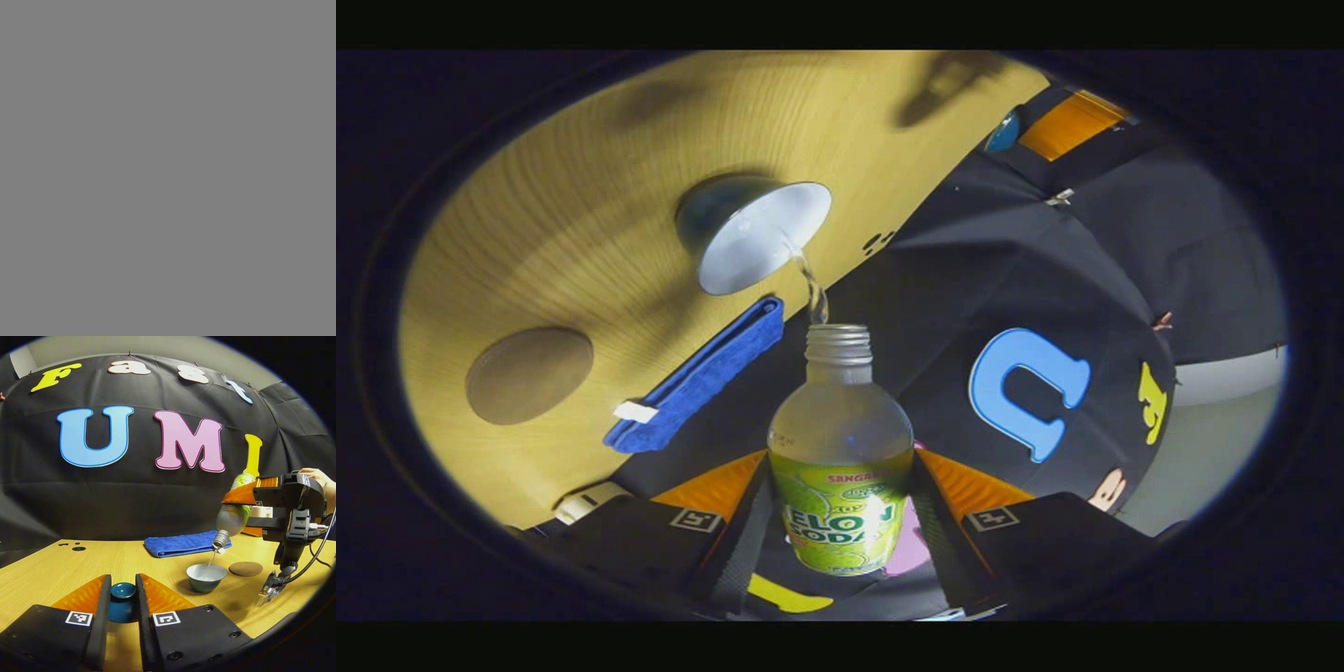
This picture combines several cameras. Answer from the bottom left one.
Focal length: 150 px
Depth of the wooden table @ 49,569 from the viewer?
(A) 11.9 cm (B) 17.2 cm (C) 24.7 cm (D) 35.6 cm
(C) 24.7 cm
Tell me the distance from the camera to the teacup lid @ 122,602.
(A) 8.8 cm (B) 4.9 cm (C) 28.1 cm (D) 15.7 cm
(A) 8.8 cm
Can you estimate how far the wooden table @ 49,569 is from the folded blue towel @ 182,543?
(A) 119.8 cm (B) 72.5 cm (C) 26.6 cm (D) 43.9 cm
(D) 43.9 cm
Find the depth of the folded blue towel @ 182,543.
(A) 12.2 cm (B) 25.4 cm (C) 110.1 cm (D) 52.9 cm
(D) 52.9 cm
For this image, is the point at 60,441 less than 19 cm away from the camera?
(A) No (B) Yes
(A) No
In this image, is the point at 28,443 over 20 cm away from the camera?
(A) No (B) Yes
(B) Yes
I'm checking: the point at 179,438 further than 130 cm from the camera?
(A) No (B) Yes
(A) No
